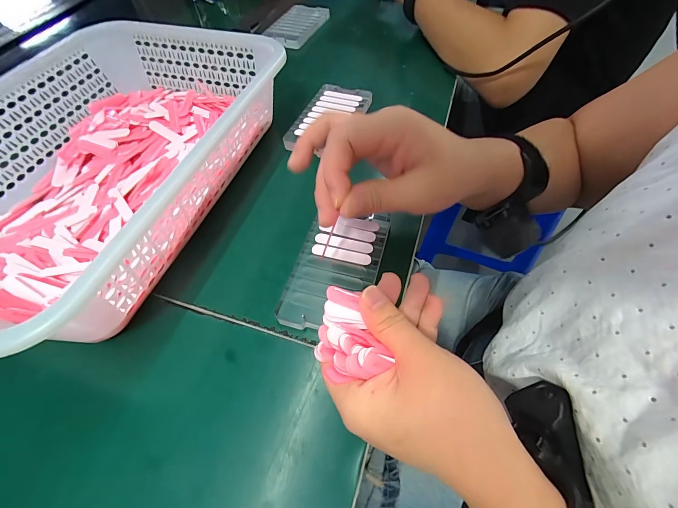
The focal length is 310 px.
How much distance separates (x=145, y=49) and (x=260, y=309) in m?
0.376

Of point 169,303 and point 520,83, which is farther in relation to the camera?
point 520,83

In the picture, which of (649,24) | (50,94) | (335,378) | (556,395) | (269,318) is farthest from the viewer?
(649,24)

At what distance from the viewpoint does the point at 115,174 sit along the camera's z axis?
32.0cm

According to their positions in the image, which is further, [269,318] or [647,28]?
[647,28]

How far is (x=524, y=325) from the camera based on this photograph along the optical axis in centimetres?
24.4

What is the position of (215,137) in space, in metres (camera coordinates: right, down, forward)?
(-0.100, -0.094, 0.253)

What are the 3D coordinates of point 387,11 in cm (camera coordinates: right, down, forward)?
(8.3, -41.5, 53.4)

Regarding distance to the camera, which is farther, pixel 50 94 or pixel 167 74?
pixel 167 74

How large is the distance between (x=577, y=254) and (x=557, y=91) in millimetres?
531

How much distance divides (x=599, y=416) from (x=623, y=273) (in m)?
0.085

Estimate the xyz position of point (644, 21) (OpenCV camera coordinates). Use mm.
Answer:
(493, -374, 502)

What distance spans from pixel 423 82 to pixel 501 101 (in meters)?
0.105

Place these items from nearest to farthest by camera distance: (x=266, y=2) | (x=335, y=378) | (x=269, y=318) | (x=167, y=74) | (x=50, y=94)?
(x=335, y=378) < (x=269, y=318) < (x=50, y=94) < (x=167, y=74) < (x=266, y=2)

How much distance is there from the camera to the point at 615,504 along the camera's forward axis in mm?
163

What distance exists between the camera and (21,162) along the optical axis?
330mm

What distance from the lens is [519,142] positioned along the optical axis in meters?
0.264

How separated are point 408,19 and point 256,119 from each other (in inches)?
12.94

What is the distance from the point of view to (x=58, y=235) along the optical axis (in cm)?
29.3

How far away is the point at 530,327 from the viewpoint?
0.240 metres

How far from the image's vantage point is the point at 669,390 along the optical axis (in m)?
0.151

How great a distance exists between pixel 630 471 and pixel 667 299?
0.089 meters

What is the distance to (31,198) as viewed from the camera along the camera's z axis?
0.330m
